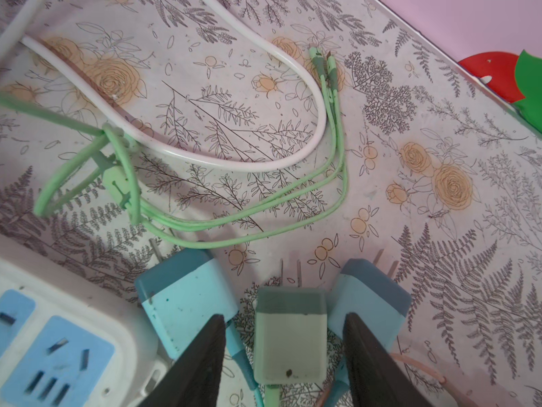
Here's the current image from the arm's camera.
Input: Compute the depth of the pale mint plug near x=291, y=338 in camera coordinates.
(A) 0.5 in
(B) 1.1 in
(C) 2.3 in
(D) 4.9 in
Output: (D)
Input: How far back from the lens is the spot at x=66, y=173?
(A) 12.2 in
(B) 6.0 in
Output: (B)
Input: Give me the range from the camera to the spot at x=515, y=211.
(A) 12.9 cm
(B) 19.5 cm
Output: (B)
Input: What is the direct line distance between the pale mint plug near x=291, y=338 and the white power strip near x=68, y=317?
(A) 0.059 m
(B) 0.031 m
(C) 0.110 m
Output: (C)
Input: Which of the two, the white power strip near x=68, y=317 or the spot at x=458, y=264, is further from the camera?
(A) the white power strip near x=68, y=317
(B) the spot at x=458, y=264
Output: (B)
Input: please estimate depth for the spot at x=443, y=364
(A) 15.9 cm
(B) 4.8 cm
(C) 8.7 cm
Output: (A)
